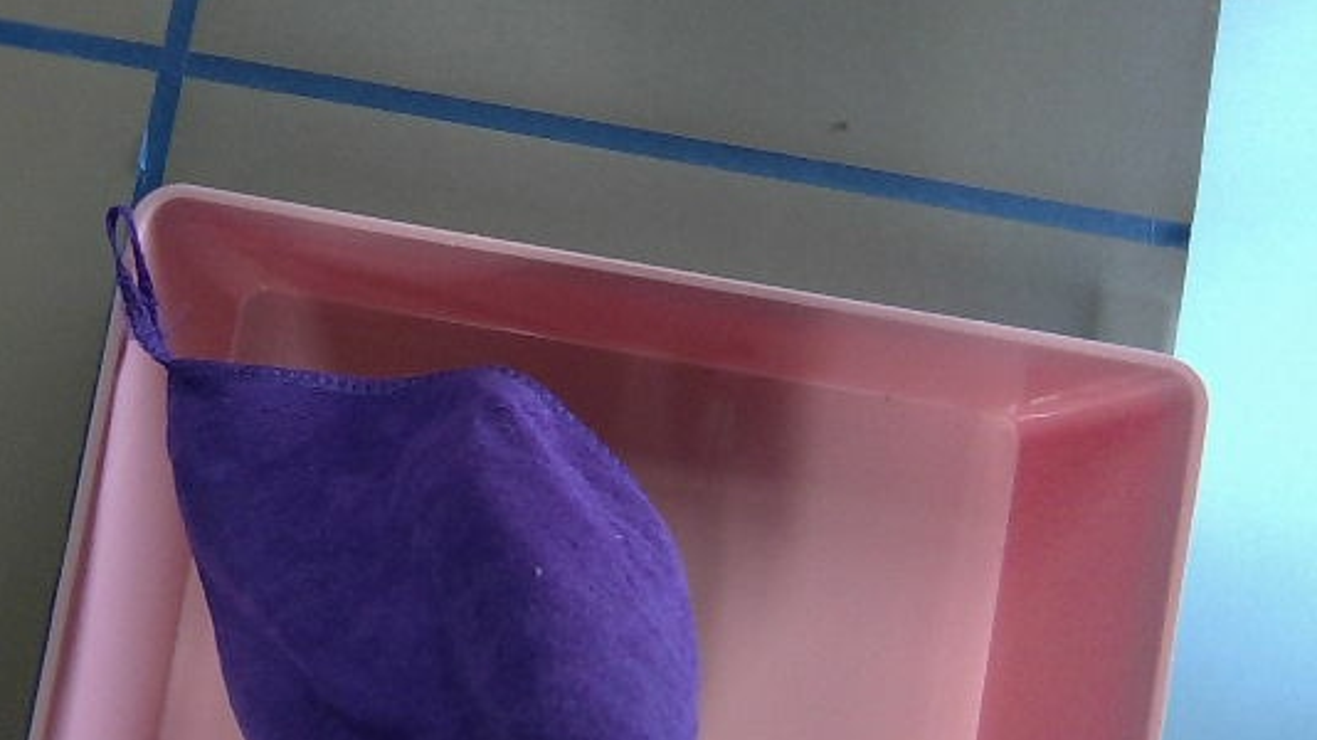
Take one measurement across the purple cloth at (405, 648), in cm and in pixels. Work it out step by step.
True span ≈ 12.6 cm
Edge pixels: (234, 711), (677, 551)
Span in pixels = √((677 - 234)² + (711 - 551)²) = 471 px
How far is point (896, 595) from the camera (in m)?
0.437
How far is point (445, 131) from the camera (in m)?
0.447
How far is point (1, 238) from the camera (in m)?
0.440
